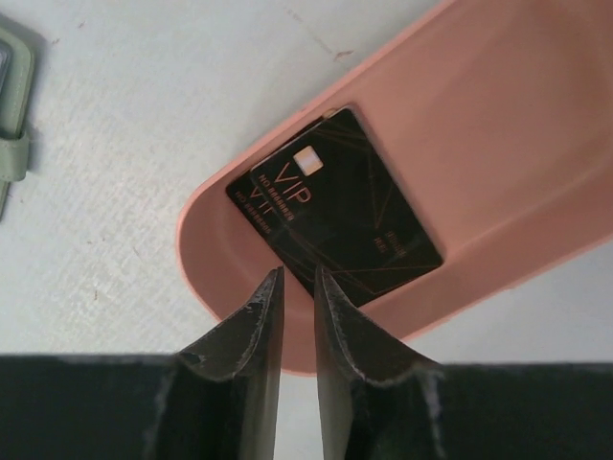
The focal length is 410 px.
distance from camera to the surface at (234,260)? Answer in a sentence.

I'd say 7.8 in.

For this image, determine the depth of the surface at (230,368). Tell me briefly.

2.7 in.

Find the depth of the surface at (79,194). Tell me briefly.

8.3 in, roughly.

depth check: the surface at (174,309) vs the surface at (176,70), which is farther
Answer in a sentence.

The farther one is the surface at (174,309).

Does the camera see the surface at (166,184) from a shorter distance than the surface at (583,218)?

No

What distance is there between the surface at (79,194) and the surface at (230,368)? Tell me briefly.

Roughly 7.1 in.

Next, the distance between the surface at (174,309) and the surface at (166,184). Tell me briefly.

Around 2.9 in, point to point.

